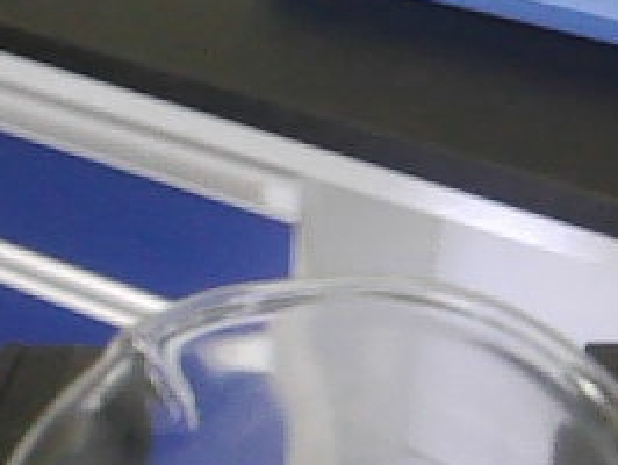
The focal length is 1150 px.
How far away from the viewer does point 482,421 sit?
0.12m

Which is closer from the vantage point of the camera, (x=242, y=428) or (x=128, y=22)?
(x=242, y=428)

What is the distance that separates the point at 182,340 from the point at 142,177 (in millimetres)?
650

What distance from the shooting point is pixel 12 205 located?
0.83m

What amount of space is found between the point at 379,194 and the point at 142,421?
0.53 m

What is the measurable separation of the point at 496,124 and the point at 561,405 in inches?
20.85

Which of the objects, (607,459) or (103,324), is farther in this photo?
(103,324)

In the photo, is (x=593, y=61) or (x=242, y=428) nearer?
(x=242, y=428)

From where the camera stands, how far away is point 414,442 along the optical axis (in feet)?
0.40

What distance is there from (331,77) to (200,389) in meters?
0.55

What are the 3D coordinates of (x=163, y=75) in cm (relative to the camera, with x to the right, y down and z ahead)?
(-8.4, -9.0, 65.7)

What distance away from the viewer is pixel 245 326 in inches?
4.65

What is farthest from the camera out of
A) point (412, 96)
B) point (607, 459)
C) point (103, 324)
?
point (103, 324)

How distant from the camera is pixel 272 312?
118 mm

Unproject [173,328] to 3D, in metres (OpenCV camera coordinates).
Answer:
(-0.014, 0.010, 0.117)

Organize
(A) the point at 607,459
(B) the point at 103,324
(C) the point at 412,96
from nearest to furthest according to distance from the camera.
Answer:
(A) the point at 607,459, (C) the point at 412,96, (B) the point at 103,324

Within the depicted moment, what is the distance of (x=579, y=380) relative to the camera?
0.11 metres

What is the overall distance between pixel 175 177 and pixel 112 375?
63.9cm

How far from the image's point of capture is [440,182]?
61.5cm

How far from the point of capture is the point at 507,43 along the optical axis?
2.299 ft

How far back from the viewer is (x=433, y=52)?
0.69 metres

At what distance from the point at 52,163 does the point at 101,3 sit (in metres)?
0.13

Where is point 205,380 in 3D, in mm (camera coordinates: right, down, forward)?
(-10, 15, 118)
